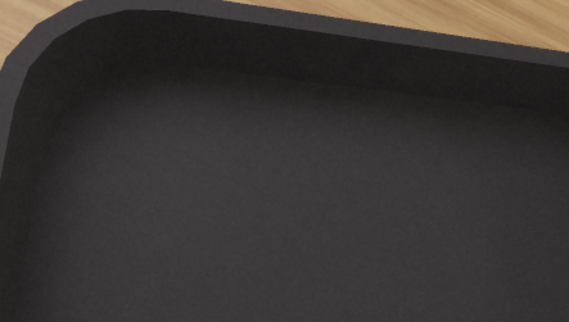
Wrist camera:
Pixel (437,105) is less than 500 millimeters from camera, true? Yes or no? yes
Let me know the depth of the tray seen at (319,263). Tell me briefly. About 242 millimeters.
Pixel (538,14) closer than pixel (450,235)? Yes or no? no
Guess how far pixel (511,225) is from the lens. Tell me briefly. Approximately 258 millimeters.
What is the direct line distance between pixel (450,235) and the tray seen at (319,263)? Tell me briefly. ~58 millimeters
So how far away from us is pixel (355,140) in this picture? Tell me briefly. Depth: 265 millimeters.
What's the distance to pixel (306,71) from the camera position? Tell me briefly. Maybe 265 millimeters.
